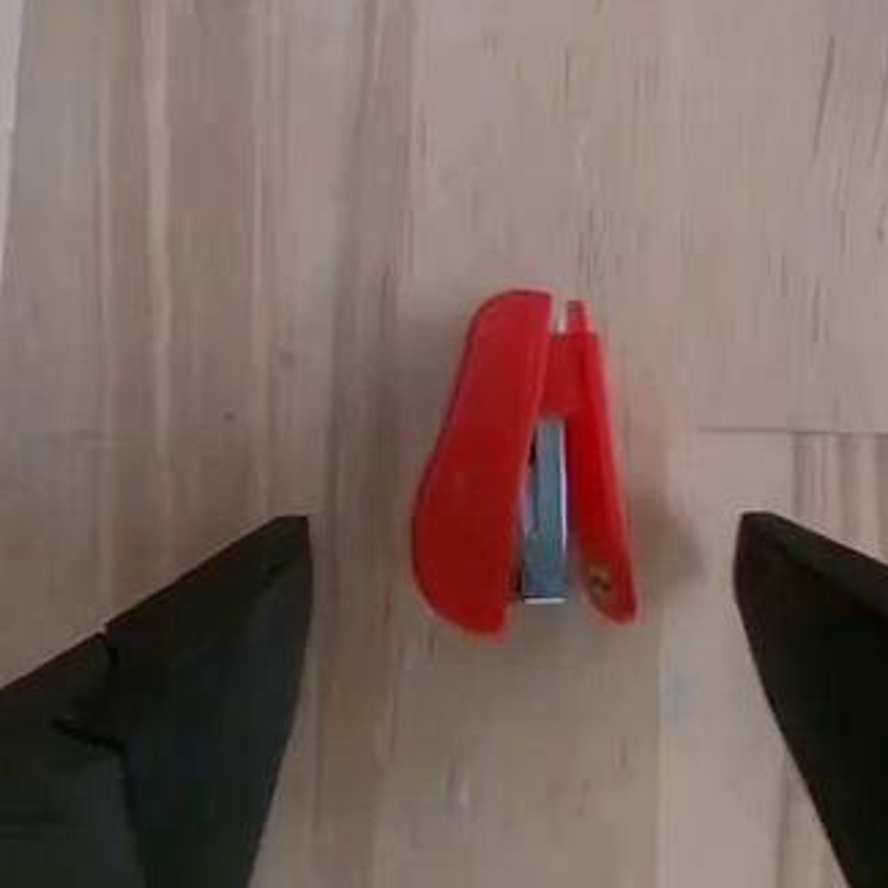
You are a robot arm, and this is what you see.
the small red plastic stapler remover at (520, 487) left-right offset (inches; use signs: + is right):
-0.1
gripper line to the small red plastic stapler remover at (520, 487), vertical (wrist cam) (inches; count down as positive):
-0.4
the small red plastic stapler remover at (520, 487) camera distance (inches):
4.0
